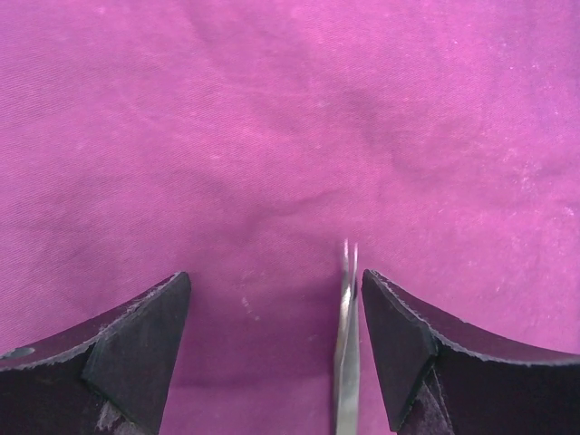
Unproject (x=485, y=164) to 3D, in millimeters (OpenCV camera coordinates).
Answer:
(96, -28, 177)

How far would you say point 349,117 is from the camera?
0.541 feet

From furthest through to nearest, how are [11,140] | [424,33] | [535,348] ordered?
[424,33] → [11,140] → [535,348]

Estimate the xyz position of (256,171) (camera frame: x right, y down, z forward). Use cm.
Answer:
(-1.8, -2.2, 15.8)

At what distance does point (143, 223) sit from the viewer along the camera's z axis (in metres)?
0.15

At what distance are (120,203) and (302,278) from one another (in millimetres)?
86

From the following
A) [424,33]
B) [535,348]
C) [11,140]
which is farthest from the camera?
[424,33]

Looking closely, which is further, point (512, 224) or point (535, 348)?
point (512, 224)

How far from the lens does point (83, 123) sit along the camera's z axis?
14.6 cm

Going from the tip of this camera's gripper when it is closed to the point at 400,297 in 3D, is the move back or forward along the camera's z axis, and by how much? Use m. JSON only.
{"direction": "back", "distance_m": 0.039}

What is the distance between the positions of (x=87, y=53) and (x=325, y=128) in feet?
0.35

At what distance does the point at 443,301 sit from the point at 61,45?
0.21m

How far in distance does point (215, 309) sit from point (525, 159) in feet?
0.56

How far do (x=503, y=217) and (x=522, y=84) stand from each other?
2.73 inches

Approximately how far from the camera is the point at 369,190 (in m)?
0.17

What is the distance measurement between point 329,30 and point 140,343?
0.15m

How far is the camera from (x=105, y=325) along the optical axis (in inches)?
3.53

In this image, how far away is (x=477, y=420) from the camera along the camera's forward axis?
63 mm

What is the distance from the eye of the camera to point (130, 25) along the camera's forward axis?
0.15 meters

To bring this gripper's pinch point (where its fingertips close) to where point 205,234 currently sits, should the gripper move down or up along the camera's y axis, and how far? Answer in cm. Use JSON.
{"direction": "up", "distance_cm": 1.8}

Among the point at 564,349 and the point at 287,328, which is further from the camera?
the point at 564,349

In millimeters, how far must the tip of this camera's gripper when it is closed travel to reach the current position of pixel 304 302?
24

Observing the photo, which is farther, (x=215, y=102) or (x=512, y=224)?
(x=512, y=224)

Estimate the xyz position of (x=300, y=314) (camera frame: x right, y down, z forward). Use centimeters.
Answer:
(0.2, 4.3, 16.3)

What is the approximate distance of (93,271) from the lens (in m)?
0.15

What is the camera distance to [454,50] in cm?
17.3

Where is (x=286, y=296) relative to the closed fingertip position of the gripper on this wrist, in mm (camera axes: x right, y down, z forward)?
(4, 11, 14)
